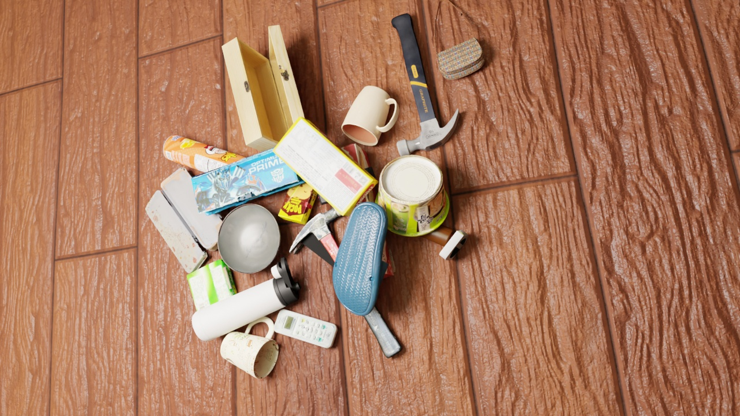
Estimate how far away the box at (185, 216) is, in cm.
122.1
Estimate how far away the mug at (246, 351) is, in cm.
110.4
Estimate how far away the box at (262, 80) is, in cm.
116.4
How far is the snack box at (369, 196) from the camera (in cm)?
107.5
